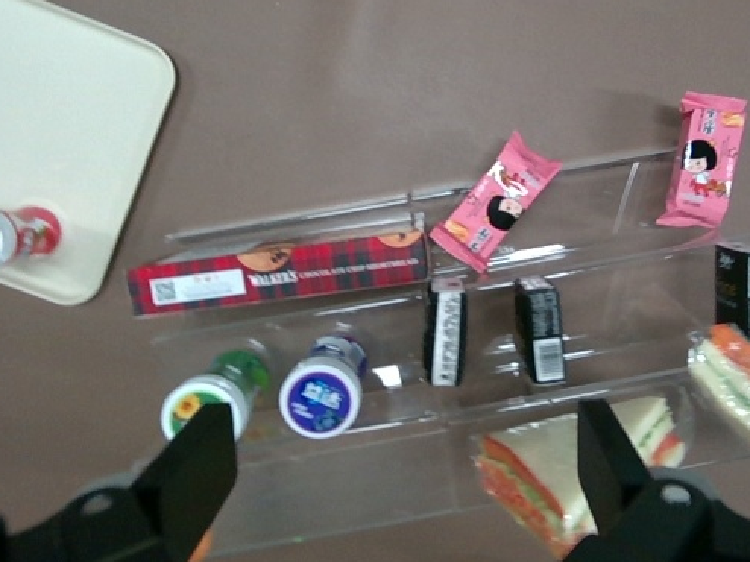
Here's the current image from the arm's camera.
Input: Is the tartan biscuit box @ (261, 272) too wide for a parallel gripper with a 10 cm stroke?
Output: No
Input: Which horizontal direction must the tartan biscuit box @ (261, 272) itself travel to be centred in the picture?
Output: right
